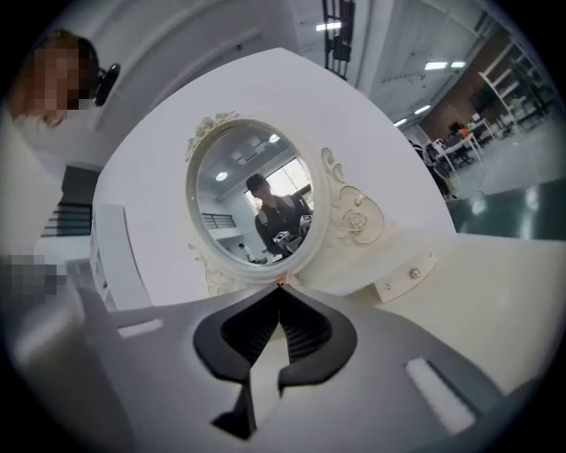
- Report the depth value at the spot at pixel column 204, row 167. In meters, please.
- About 0.497m.
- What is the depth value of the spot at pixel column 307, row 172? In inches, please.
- Its depth is about 14.8in.
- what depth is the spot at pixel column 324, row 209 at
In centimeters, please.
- Roughly 35.4cm.
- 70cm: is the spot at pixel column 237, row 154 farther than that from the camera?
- no
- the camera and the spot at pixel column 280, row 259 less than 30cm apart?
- no
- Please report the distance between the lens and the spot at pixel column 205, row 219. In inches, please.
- 19.4in from the camera.
